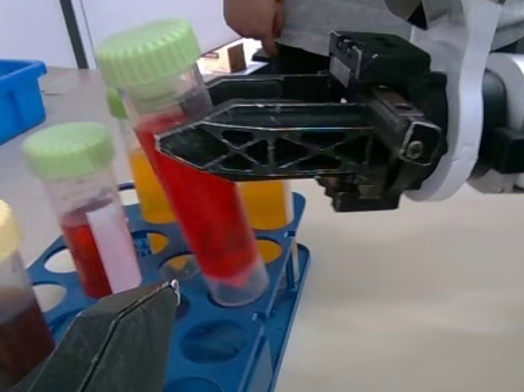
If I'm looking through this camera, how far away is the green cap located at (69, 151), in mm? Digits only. 204
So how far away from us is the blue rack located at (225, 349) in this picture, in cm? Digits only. 22.8
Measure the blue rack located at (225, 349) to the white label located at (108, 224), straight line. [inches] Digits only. 2.9
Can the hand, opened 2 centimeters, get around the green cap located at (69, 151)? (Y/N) N
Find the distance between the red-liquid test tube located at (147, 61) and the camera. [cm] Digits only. 16.9
